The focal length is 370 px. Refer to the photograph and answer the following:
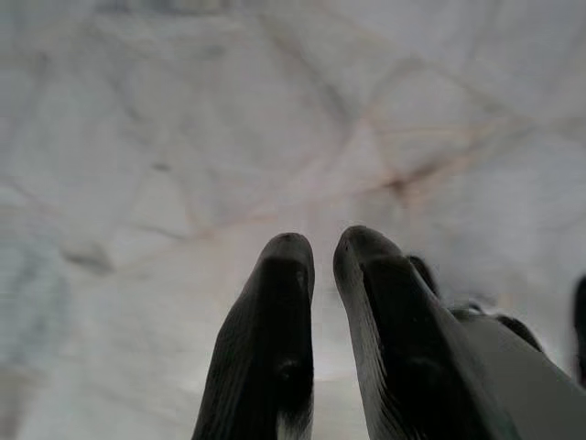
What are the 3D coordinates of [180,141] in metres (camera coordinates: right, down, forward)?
(-0.251, -0.172, 0.805)

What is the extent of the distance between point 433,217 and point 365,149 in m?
0.176

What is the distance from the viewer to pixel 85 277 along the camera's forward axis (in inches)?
31.85

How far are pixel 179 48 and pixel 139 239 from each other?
433mm

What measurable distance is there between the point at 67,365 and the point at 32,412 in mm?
130

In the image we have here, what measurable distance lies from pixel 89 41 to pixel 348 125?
0.634m

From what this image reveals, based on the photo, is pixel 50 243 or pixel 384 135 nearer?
pixel 384 135

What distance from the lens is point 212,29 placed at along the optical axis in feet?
2.692

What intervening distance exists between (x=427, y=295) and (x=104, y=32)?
1.011 meters

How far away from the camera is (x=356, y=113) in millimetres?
727

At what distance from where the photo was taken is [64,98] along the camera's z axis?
0.848 meters

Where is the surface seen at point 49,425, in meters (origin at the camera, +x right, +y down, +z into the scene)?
(-0.535, 0.443, 0.804)

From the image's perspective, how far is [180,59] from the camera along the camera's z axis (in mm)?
822

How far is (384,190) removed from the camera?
686mm

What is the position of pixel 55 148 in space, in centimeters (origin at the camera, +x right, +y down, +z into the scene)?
(-55.0, -16.4, 84.1)

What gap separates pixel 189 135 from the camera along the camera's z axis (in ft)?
2.638

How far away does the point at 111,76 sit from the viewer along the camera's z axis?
0.837 metres

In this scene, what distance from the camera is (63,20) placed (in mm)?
864

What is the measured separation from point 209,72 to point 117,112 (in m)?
0.225
